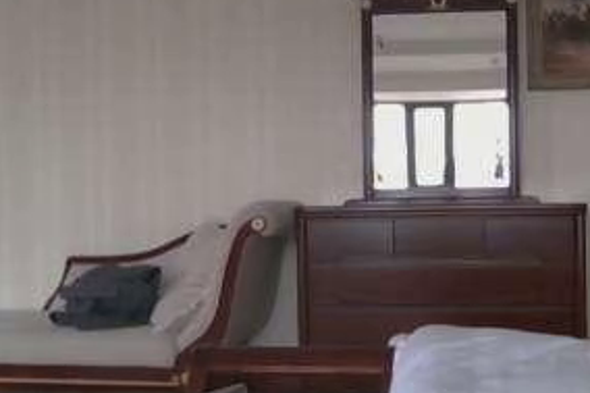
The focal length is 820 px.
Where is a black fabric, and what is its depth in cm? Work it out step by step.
Position in the image: (111, 296)
Edge pixels: (63, 298), (156, 298)
Size in pixels = 156 − 63 = 93 px
Real size ≈ 37.9 cm
Depth = focal length × real size / size in pixels = 820 × 37.9 / 93 = 334.2 cm
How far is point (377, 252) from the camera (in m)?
3.266
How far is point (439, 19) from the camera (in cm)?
364.7
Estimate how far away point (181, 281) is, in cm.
338.7
